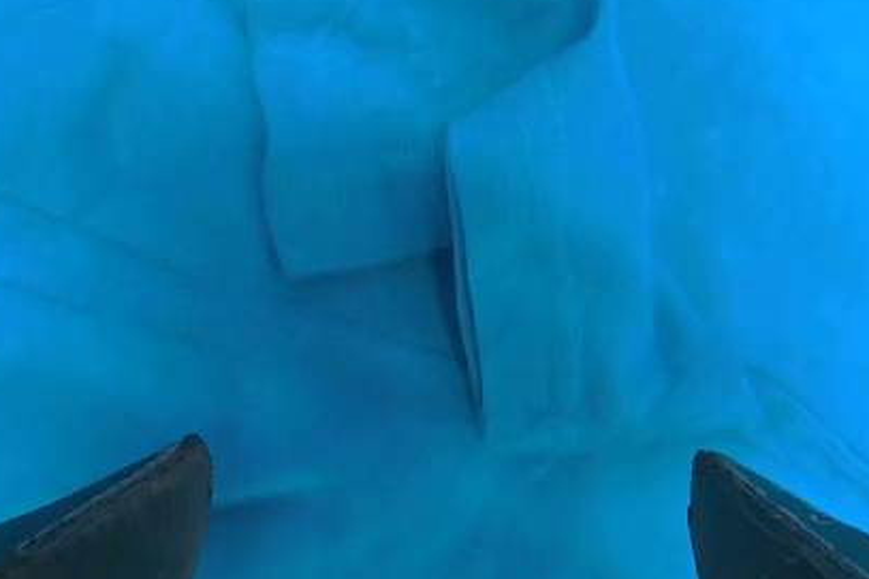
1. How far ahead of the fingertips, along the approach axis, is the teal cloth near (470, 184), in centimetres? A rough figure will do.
5 cm.
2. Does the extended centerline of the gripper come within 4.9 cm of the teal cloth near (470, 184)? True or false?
True.
